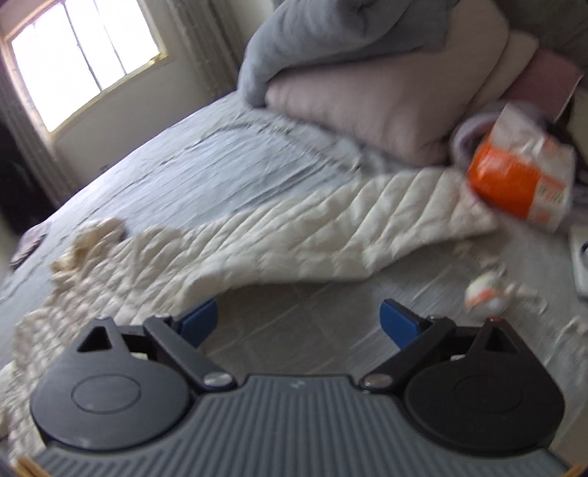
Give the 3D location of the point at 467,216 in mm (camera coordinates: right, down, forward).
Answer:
(193, -24, 267)

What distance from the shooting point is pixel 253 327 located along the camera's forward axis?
0.273 m

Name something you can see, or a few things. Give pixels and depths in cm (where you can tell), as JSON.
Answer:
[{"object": "window", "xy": [84, 58]}, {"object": "small white ball", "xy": [486, 289], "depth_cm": 18.9}, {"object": "jacket", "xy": [257, 243]}]

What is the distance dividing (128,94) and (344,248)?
8.290 feet

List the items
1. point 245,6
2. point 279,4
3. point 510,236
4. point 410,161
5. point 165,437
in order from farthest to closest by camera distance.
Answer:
point 245,6 > point 279,4 > point 410,161 > point 510,236 > point 165,437

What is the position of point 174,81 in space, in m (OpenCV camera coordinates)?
(-1.101, -1.397, 1.976)

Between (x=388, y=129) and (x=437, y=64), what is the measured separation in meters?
0.142

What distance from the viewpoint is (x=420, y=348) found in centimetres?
6.9

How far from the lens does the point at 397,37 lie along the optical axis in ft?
1.062

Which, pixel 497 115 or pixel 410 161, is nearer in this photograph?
pixel 497 115

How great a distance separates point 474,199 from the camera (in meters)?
0.283

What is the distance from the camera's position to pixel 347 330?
240 mm

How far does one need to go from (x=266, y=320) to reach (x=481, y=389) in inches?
9.77

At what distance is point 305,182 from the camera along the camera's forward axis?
443mm

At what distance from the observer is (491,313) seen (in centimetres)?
18.1

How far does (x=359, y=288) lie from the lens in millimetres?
268

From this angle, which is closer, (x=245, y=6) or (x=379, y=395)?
(x=379, y=395)

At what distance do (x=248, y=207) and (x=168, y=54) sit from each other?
2.354 metres
